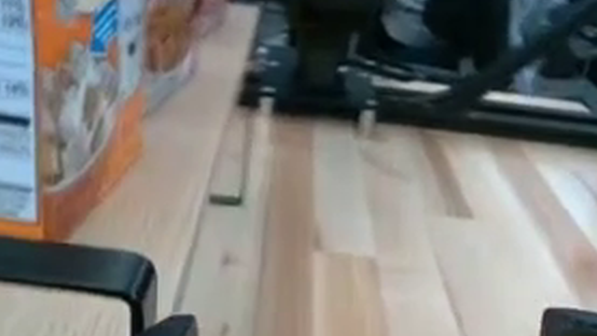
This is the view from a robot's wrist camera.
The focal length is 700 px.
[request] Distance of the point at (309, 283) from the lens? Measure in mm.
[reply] 438 millimeters
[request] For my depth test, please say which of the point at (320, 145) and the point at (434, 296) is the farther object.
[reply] the point at (320, 145)
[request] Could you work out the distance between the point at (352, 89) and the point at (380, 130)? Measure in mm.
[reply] 52 millimeters
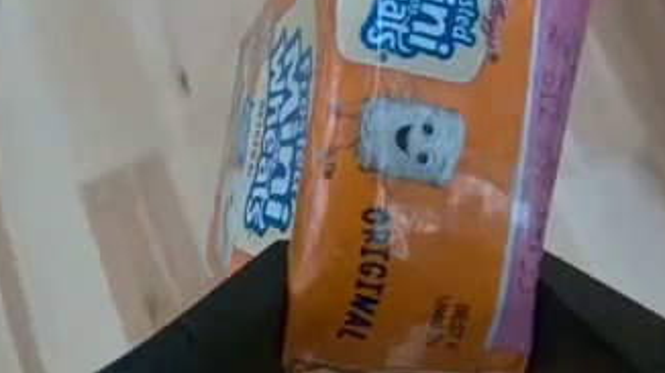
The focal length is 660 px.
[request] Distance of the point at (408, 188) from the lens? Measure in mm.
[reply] 85 millimeters
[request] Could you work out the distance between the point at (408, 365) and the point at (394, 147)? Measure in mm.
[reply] 30 millimeters
